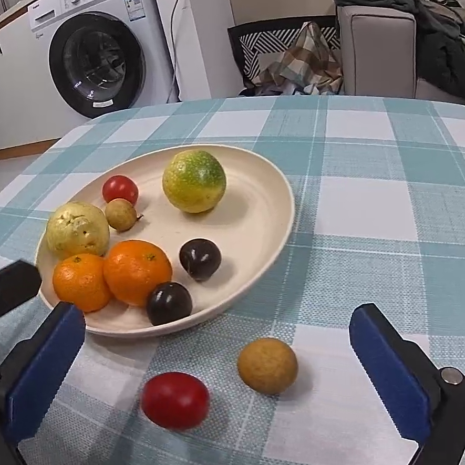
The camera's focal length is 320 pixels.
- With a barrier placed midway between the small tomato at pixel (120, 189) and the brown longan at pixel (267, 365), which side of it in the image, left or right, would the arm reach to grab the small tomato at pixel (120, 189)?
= left
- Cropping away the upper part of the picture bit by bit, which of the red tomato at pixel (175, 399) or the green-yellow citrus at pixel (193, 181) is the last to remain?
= the red tomato
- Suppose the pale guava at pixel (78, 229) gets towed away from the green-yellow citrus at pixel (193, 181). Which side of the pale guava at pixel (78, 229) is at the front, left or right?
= left
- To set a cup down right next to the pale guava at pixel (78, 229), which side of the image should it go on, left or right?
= left
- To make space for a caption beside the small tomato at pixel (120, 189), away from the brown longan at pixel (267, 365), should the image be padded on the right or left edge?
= left
